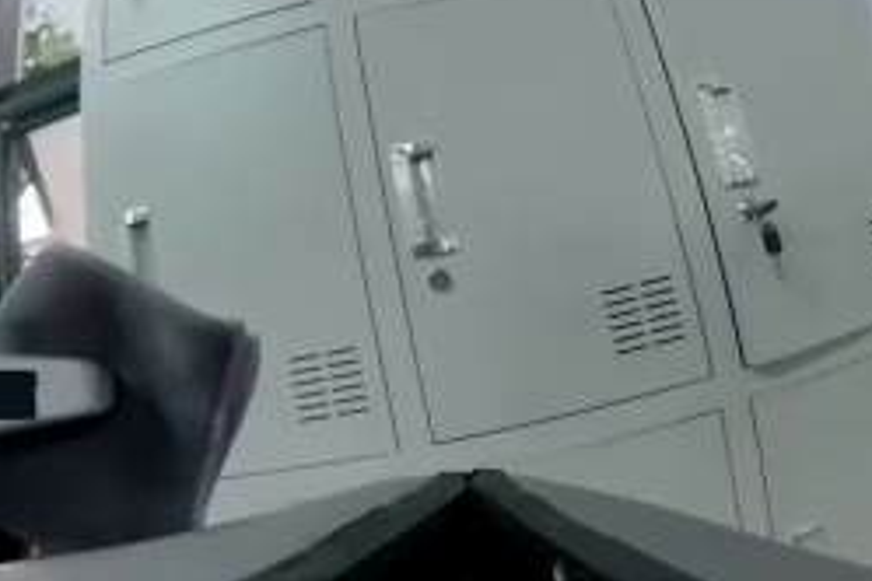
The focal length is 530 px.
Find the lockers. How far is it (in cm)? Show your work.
Pixel: (513, 166)
Endpoints: (393, 229), (664, 176)
Span in the image = √((664 - 393)² + (229 - 176)²) = 276 px
Real span ≈ 25.5 cm
Distance from the camera = focal length × real span / span in the image = 530 × 25.5 / 276 = 49.0 cm
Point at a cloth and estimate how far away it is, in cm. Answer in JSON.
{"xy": [166, 411], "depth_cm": 19.1}
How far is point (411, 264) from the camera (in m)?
0.469
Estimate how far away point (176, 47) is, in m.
0.514
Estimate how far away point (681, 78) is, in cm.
48.4
